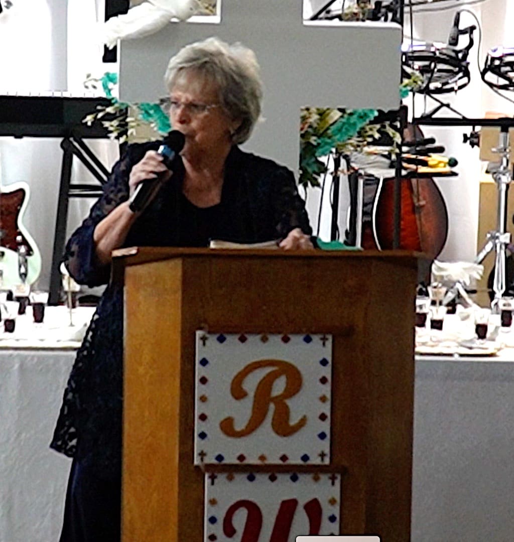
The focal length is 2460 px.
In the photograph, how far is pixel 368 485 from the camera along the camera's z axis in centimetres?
326

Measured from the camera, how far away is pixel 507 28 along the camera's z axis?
13070 millimetres

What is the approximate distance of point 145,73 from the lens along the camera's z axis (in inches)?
170

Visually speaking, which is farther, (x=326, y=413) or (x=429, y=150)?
(x=429, y=150)

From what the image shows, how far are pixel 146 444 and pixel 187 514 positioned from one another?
7.7 inches

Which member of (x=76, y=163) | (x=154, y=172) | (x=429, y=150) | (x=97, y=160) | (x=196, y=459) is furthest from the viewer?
(x=76, y=163)

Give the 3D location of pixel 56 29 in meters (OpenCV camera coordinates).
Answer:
(-0.96, -1.16, 11.79)

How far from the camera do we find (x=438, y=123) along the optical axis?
36.6ft

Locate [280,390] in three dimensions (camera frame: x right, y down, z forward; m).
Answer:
(0.03, 0.15, 3.17)

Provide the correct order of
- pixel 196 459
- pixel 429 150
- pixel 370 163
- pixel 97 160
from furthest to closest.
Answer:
1. pixel 429 150
2. pixel 97 160
3. pixel 370 163
4. pixel 196 459

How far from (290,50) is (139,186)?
0.70m

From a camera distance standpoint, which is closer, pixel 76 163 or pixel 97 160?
pixel 97 160

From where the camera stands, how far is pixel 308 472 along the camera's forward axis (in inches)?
126

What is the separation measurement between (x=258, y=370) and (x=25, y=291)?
2.65m

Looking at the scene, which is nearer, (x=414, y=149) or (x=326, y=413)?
(x=326, y=413)

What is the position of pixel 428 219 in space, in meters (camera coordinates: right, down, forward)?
(0.81, -0.24, 11.53)

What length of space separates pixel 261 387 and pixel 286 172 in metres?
1.12

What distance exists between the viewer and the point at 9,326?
16.9 ft

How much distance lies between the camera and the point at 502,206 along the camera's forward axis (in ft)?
26.2

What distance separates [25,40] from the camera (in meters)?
11.7

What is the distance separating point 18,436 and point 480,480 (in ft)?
3.09

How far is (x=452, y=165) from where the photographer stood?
9.76 metres

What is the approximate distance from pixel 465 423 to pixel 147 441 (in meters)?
1.73
